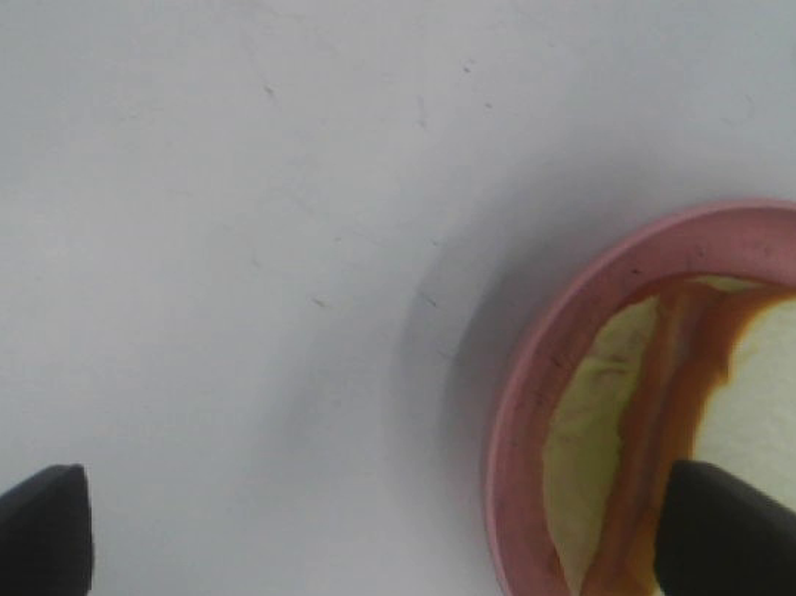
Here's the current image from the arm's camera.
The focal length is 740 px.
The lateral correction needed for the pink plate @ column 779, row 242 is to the right.
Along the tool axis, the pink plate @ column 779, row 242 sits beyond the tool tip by 17.5 centimeters.
